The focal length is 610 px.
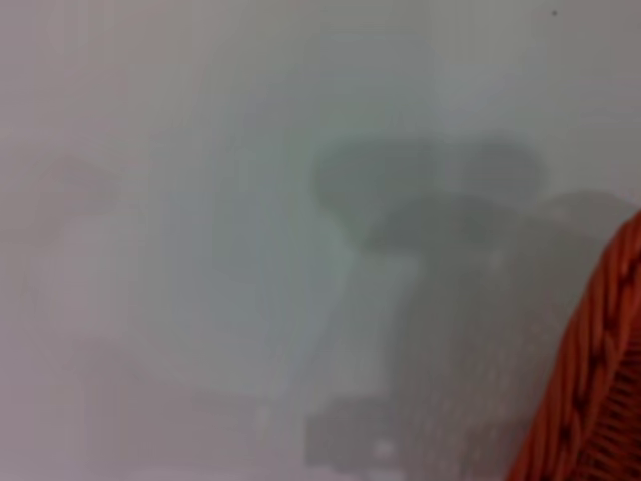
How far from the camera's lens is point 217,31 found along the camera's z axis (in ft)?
1.015

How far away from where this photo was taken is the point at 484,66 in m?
0.297

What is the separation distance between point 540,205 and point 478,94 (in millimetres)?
62

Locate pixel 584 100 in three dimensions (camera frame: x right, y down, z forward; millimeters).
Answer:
(126, -67, 288)

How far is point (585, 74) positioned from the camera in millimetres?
292

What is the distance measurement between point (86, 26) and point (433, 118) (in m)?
0.180

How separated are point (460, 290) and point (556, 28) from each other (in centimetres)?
14.1

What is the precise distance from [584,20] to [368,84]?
0.110m

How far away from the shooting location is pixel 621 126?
283mm

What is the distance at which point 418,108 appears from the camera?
0.960 feet

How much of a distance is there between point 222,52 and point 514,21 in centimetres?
14.4

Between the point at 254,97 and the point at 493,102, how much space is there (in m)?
0.114

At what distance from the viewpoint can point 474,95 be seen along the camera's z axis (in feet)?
0.961

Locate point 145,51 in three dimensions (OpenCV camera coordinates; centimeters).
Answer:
(-8.4, -9.5, 30.6)

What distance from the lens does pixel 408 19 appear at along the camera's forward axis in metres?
0.307

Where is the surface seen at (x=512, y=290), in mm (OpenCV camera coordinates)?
(85, 20, 264)

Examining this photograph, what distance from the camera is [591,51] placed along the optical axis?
29.5 cm

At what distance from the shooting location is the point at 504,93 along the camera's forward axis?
0.958ft
